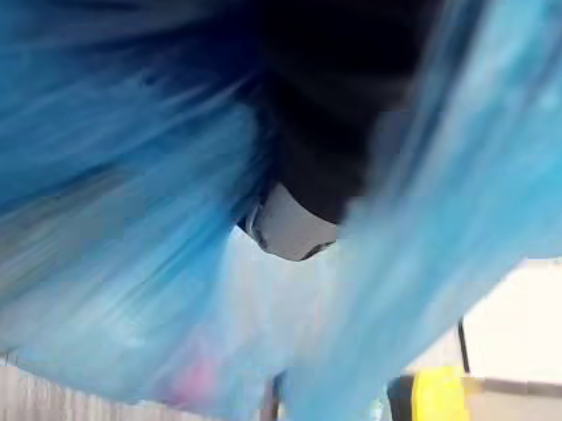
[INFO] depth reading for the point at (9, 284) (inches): 4
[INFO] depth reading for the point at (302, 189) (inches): 4
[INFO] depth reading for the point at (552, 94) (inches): 3
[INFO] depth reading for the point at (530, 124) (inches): 3
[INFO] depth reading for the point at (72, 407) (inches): 27
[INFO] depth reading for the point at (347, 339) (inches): 4
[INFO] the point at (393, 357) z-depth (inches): 4
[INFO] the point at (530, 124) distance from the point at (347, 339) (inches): 2
